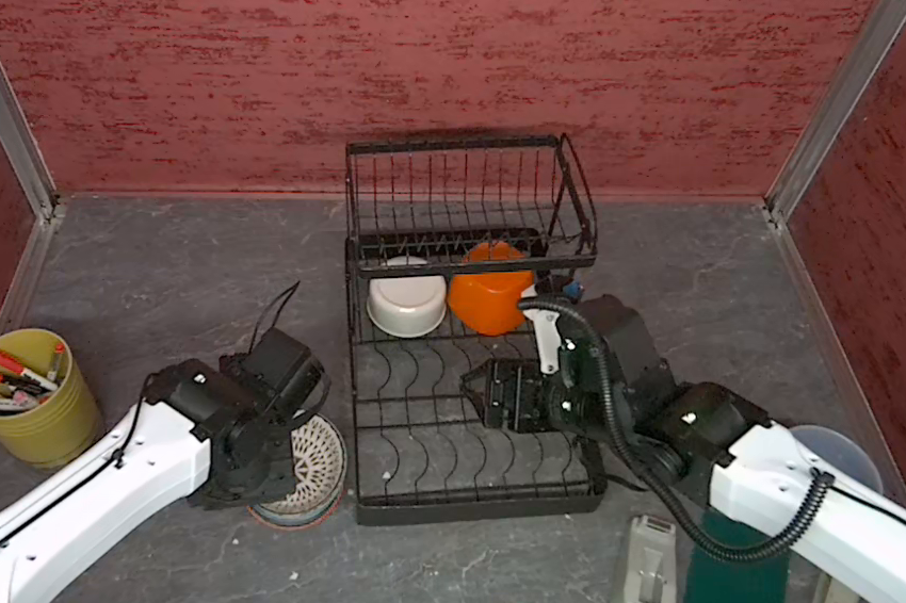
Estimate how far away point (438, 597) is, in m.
0.848
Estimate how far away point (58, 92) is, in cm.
111.9
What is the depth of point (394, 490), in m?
0.923
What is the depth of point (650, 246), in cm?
118.9
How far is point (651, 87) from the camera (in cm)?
111.0
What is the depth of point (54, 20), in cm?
103.2
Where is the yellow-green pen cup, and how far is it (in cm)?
(25, 386), 90.4 cm
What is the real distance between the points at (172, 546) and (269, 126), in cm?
60.8
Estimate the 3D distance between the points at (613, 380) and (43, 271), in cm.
88.9
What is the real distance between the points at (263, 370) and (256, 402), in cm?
6.6
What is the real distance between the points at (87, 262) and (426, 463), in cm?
59.7
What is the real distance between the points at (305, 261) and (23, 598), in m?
0.754
